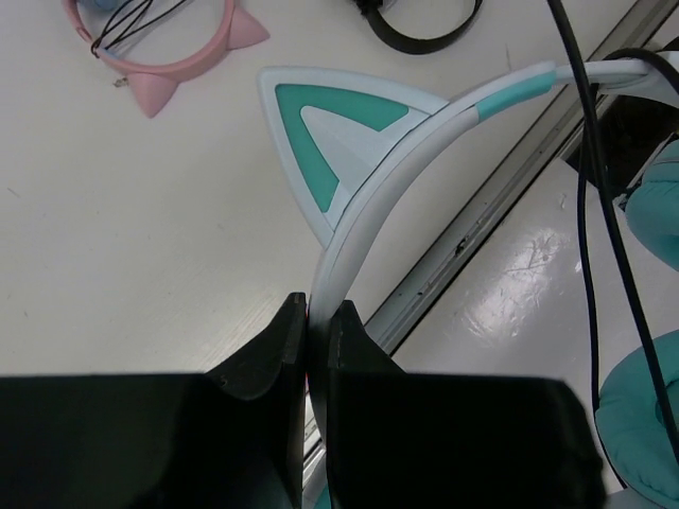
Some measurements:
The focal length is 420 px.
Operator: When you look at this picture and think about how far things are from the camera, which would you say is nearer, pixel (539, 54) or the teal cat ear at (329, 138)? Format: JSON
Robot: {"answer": "teal cat ear at (329, 138)"}
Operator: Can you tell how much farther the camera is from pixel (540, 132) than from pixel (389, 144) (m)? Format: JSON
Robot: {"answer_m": 0.369}
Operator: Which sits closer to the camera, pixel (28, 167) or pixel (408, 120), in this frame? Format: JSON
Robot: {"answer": "pixel (408, 120)"}
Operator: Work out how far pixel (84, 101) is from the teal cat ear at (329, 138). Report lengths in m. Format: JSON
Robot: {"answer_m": 0.473}
